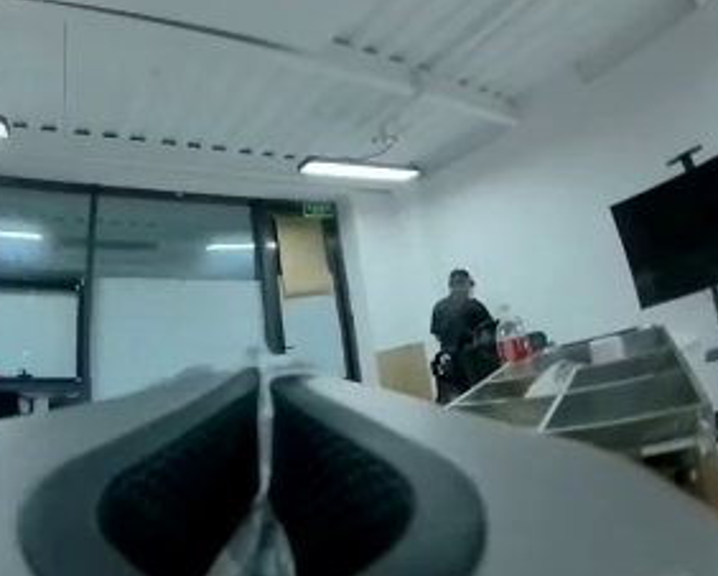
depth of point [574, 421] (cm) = 61.6
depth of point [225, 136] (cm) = 291.1
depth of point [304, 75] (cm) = 232.5
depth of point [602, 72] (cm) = 272.6
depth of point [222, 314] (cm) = 342.8
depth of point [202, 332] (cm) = 328.4
